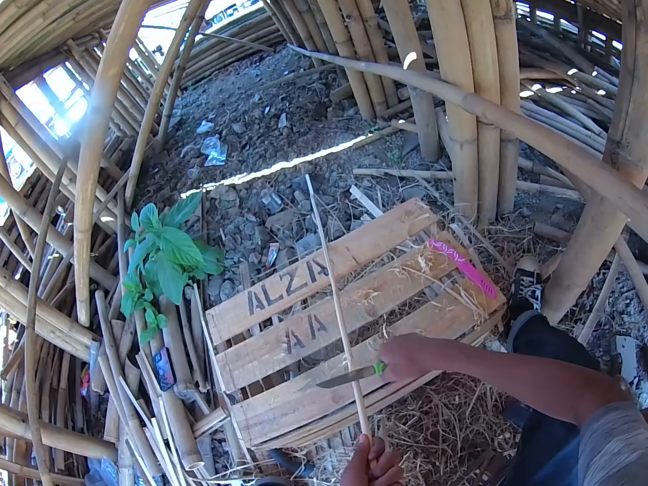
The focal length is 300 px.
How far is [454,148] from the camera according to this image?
798 millimetres

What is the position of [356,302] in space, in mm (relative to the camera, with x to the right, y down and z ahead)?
(67, 121, 605)

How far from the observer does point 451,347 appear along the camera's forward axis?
1.211 feet

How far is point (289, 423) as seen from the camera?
1.624ft

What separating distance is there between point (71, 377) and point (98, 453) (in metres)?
0.539

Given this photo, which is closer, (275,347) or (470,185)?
(275,347)

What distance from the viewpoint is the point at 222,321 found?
656 millimetres

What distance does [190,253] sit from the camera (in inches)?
41.28

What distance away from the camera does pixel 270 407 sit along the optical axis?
20.28 inches

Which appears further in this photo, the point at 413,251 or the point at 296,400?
the point at 413,251

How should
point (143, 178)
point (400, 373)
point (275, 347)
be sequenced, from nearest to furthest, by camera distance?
1. point (400, 373)
2. point (275, 347)
3. point (143, 178)

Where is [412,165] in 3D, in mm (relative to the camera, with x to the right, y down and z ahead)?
(426, -376, 1391)

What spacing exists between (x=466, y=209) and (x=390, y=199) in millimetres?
405

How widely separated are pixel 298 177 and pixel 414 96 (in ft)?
2.373

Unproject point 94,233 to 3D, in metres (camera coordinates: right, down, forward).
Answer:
(-1.509, -0.078, 1.574)

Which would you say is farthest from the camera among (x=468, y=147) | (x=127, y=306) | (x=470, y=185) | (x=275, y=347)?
(x=127, y=306)

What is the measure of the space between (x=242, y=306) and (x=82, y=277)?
71.8cm

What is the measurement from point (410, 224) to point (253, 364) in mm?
464

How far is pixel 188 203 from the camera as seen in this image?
1143mm

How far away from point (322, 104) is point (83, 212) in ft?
5.459

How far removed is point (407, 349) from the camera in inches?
16.29

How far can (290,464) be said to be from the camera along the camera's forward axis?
2.322ft

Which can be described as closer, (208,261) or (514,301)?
(514,301)
